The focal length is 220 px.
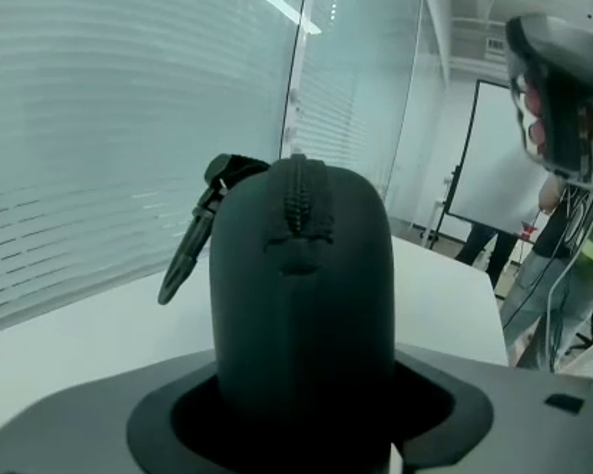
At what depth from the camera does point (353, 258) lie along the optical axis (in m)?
0.064

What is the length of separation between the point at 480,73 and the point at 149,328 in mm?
4076

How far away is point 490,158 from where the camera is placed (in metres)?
0.962

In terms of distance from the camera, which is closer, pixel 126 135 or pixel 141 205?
pixel 126 135

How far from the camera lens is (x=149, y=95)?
27.6 centimetres

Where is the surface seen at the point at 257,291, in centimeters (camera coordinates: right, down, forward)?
(-1.2, 1.6, 6.4)

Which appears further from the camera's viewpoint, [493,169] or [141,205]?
[493,169]

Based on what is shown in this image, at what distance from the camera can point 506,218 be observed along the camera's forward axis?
0.997m

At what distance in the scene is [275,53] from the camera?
41.2 cm

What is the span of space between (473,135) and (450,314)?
1250 millimetres

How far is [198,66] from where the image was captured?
1.024ft

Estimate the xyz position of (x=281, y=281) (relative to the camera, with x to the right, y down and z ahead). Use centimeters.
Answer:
(-0.5, 1.3, 6.3)

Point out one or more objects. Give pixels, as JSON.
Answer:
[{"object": "glasses case", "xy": [300, 307]}]

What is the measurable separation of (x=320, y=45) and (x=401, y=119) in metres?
0.955

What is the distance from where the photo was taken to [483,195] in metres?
1.041

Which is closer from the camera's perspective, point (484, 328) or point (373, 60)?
point (484, 328)

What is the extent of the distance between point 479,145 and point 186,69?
1459 millimetres

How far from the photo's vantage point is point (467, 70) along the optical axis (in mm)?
2054
